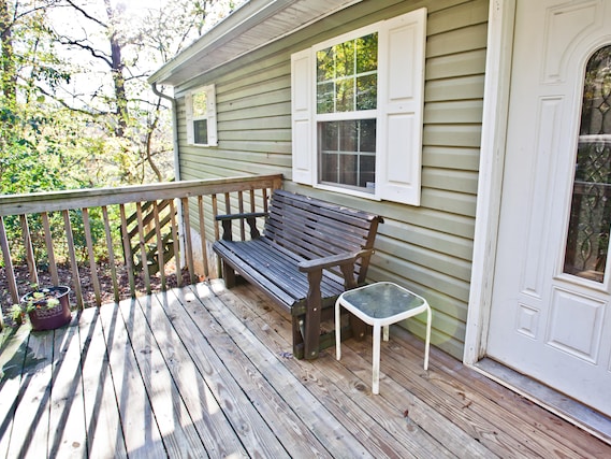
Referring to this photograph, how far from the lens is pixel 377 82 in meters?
2.68

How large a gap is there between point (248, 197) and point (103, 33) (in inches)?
367

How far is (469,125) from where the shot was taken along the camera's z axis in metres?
2.15

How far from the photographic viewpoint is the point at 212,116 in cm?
586

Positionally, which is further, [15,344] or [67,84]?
[67,84]

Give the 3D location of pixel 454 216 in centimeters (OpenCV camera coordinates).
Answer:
(89, -8, 230)

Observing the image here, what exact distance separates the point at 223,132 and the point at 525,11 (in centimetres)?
436

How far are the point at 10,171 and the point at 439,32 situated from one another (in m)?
7.55

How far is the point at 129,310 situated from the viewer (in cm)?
314

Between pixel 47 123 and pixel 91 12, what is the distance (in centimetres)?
456

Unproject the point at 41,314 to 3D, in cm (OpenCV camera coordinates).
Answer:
(-187, 60, 279)

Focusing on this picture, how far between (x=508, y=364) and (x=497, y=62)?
5.38ft

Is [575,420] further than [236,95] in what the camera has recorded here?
No

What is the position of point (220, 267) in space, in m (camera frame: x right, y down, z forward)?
(-0.81, 0.36, 3.76)

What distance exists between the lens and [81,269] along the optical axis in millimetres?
7406

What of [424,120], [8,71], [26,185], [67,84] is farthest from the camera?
[67,84]

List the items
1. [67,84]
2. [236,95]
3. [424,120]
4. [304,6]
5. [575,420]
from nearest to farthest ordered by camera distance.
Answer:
[575,420]
[424,120]
[304,6]
[236,95]
[67,84]

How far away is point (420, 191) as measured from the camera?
2.47m

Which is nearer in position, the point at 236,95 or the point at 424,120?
the point at 424,120

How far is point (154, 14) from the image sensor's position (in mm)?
10965

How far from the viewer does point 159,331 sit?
2.78 m

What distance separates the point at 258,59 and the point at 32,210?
109 inches

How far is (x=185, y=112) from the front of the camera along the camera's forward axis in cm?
707
